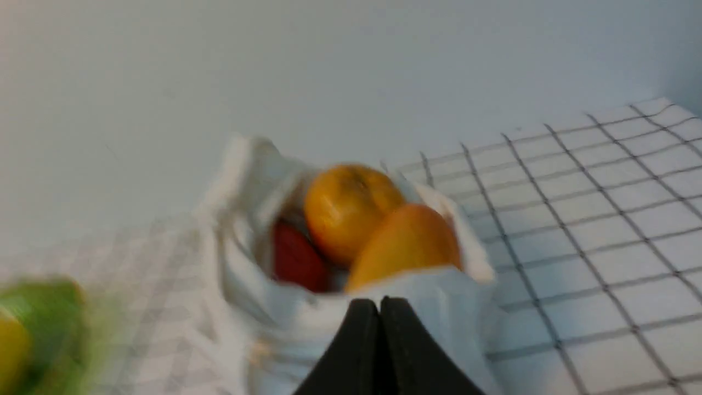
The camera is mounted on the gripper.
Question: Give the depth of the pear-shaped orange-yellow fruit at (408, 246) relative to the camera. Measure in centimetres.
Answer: Approximately 31.7 cm

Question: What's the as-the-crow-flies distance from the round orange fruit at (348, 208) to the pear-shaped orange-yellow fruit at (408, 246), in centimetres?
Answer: Approximately 6.6 cm

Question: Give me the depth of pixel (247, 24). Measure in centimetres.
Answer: Approximately 48.7 cm

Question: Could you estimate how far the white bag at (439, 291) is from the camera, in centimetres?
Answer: Approximately 28.6 cm

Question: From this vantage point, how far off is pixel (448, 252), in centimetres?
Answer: Approximately 32.3 cm

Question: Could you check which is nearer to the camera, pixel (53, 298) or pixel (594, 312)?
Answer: Pixel (594, 312)

